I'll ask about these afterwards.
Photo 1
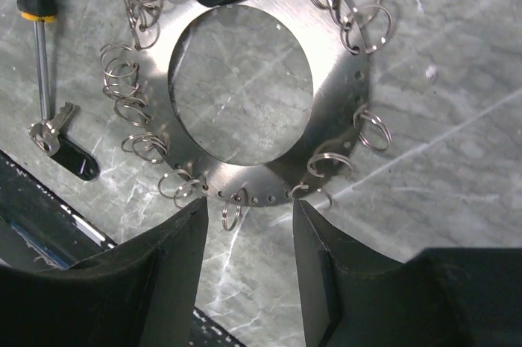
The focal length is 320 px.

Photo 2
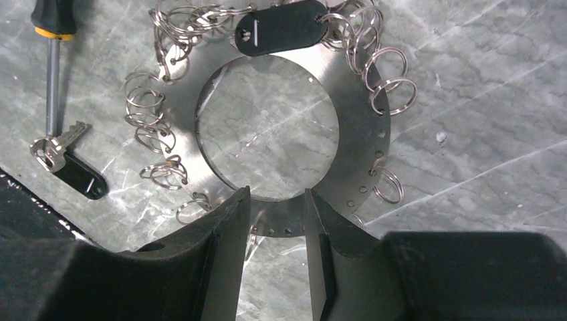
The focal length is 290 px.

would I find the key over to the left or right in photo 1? left
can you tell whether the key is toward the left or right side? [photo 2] left
